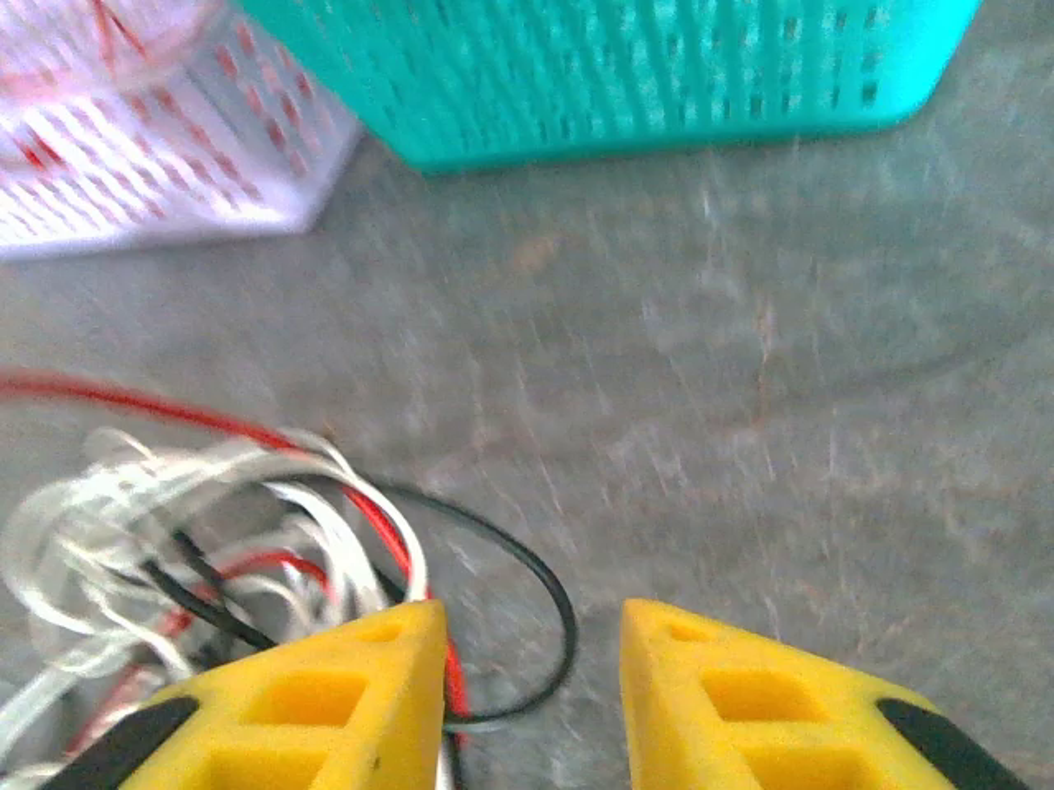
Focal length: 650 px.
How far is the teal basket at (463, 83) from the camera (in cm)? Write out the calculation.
Real size ≈ 19.5 cm
Opposite edges: (328, 85), (934, 85)
Size in pixels = 934 - 328 = 606 px
Depth = focal length * real size / size in pixels = 650 * 19.5 / 606 = 20.9 cm
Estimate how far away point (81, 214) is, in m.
0.299
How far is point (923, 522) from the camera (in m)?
0.141
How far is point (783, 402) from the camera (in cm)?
16.7
